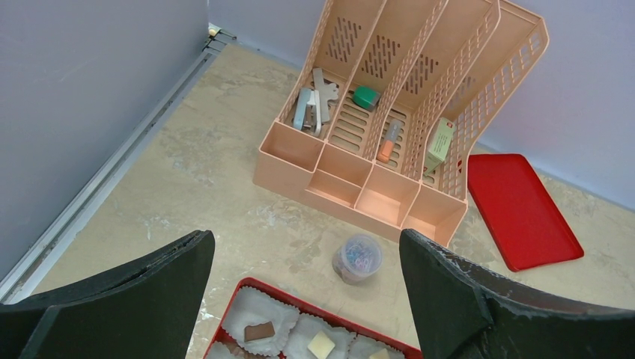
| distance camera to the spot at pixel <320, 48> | 653 millimetres. |
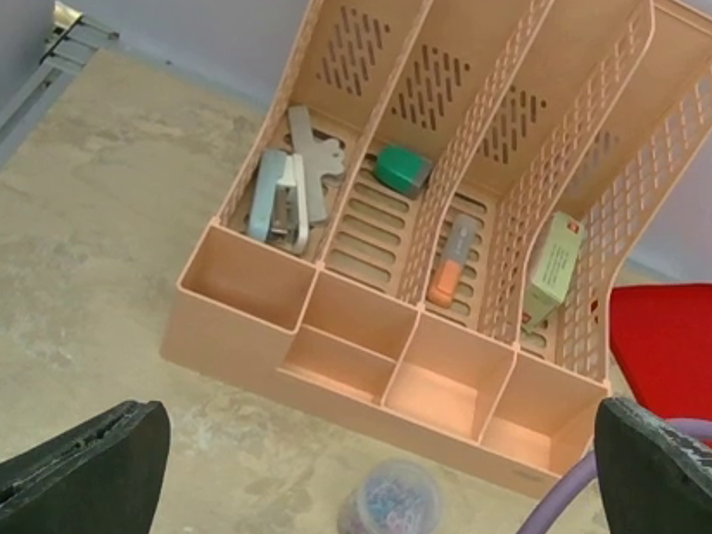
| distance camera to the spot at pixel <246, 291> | 565 millimetres. |
